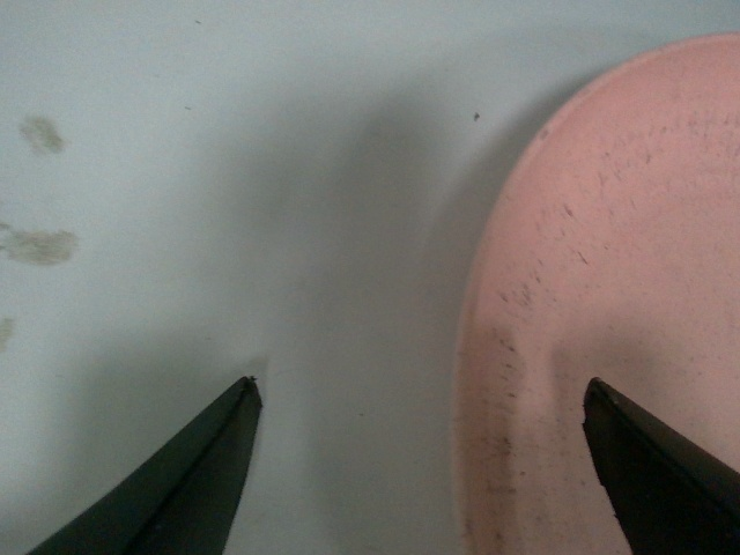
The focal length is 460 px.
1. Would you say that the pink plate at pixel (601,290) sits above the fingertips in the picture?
yes
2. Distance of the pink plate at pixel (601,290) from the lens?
approximately 0.127 m
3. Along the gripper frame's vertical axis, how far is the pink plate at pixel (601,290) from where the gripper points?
up: 0.004 m
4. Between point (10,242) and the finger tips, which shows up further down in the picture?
the finger tips
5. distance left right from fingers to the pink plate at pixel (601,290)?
right: 0.055 m
